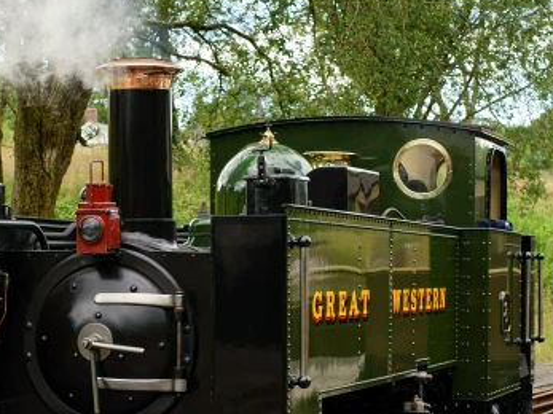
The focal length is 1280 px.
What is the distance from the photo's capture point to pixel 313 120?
796 centimetres

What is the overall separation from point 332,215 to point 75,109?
7.71 metres

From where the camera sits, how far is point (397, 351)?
6.85m

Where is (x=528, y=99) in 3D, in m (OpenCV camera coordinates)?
(4.50, -1.92, 23.08)

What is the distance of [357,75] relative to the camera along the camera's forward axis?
13595 millimetres

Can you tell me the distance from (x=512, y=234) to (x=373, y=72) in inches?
199

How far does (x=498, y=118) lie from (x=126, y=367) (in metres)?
18.9

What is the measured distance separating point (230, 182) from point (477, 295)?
2325 millimetres

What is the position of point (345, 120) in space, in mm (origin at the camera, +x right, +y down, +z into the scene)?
(421, -532, 7916)

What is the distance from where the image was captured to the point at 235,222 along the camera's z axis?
528cm

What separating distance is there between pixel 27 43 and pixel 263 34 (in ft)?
21.3

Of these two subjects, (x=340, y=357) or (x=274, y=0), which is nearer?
(x=340, y=357)

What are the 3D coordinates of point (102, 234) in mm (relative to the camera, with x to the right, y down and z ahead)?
(-743, 119, 5472)

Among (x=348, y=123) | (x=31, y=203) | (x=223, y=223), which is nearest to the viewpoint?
(x=223, y=223)

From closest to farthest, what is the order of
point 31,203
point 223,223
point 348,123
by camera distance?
1. point 223,223
2. point 348,123
3. point 31,203

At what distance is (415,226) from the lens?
23.6 ft

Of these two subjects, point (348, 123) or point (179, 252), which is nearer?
point (179, 252)

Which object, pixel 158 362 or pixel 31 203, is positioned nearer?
pixel 158 362

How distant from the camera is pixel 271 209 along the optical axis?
538 centimetres

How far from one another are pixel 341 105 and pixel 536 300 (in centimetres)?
483

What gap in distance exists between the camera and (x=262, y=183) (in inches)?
212

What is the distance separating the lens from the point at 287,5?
556 inches

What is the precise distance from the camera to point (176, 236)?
20.2 feet
